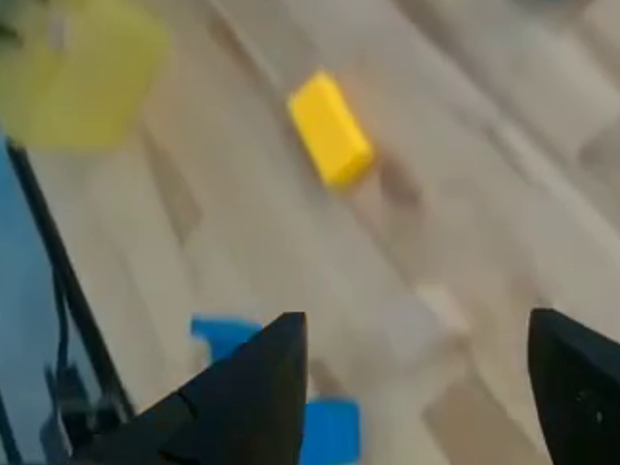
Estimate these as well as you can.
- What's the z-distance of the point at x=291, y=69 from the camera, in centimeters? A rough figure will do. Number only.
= 40
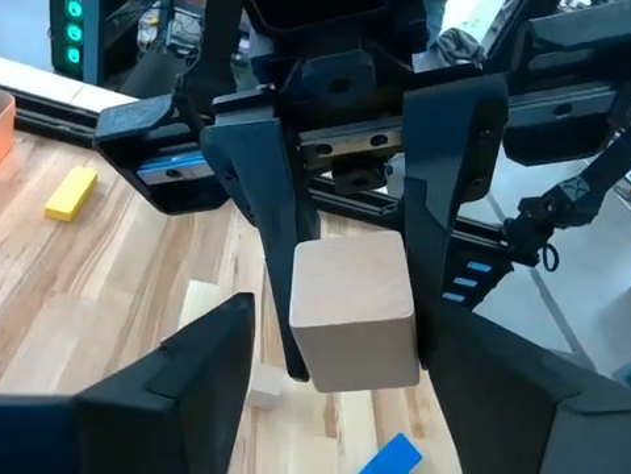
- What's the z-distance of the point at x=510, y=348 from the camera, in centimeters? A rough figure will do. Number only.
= 8
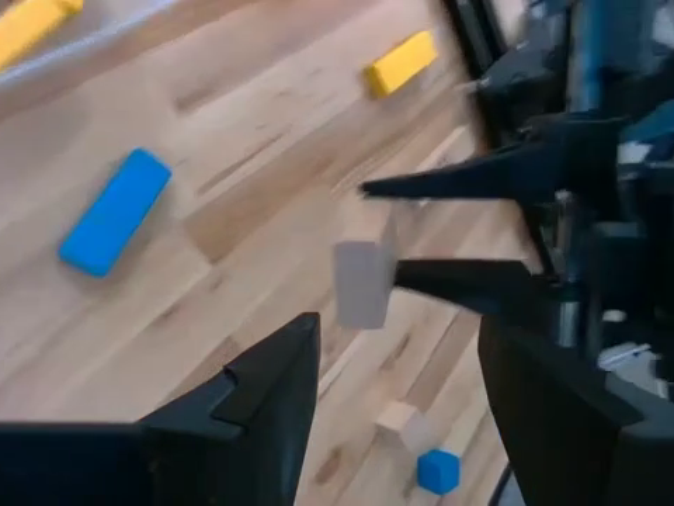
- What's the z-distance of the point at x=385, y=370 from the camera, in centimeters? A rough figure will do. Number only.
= 43
